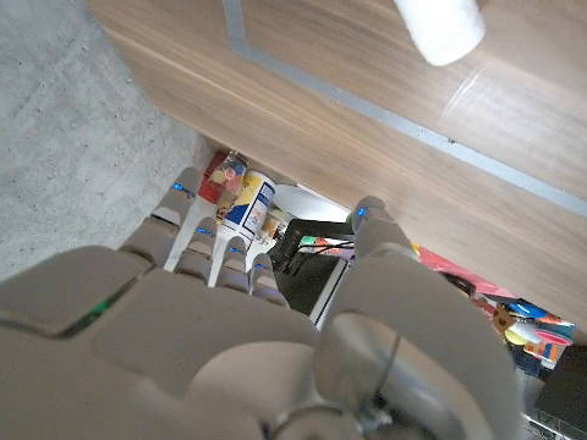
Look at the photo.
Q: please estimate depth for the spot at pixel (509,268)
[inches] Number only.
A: 16.6
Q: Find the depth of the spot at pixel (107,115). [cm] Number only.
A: 44.9
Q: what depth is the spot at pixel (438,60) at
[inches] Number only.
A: 6.8
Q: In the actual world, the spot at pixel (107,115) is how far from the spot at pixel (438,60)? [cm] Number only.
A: 49.4
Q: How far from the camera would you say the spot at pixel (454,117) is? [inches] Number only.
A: 9.3
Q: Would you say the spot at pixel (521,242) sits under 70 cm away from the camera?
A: yep
